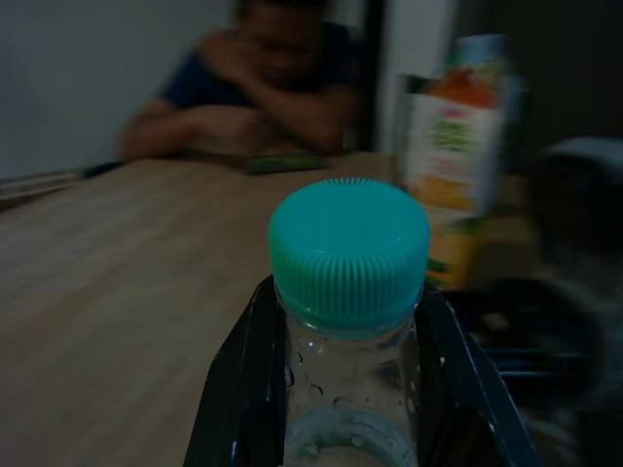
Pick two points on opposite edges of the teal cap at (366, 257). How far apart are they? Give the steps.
Physical size ≈ 2.7 cm
Endpoints: (271, 257), (427, 257)
Size in the image = 427 − 271 = 156 px
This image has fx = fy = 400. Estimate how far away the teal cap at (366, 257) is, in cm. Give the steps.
Depth = focal length × physical size ÷ size in the image = 400 × 2.7 ÷ 156 = 6.9 cm
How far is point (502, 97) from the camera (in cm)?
30.7
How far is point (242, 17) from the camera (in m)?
0.809
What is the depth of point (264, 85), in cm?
84.7
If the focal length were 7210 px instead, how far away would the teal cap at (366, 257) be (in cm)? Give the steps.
Depth = focal length × physical size ÷ size in the image = 7210 × 2.7 ÷ 156 = 124.8 cm
